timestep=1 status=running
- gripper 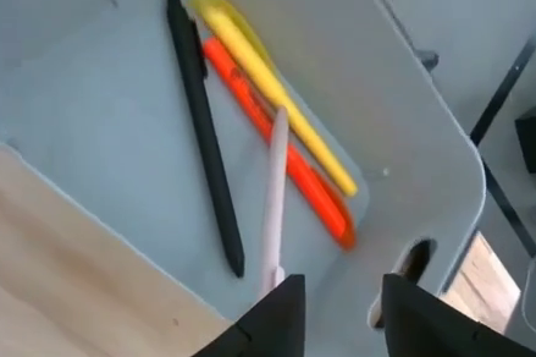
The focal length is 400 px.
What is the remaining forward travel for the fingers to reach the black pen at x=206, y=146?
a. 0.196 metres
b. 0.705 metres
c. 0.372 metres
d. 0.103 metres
d
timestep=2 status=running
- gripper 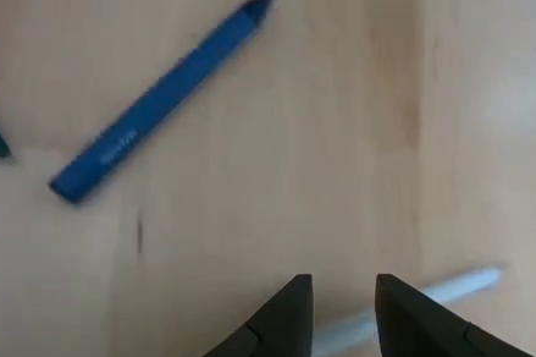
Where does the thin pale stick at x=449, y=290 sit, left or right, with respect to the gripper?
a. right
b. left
a
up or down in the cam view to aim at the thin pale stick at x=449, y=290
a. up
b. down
b
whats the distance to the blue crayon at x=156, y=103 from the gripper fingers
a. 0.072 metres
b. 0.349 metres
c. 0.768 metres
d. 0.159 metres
a
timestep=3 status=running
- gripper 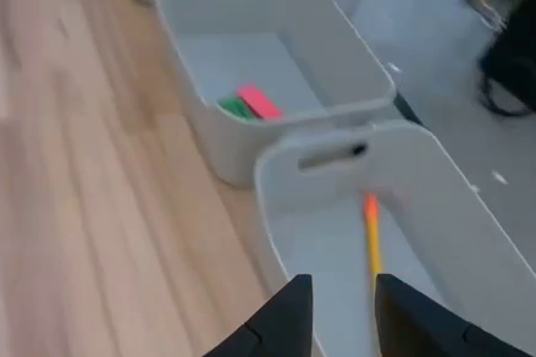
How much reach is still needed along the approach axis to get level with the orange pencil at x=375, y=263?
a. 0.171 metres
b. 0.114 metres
a
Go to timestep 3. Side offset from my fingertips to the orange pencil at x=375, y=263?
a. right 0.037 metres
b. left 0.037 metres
a
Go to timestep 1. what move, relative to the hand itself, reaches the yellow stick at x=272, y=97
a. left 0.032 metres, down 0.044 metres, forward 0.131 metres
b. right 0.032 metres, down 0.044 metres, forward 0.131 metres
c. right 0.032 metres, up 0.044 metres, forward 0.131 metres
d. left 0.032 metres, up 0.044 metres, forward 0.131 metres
d
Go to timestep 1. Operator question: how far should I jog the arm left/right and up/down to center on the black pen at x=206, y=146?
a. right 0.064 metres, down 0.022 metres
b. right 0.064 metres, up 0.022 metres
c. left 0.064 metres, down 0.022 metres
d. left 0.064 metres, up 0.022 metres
d
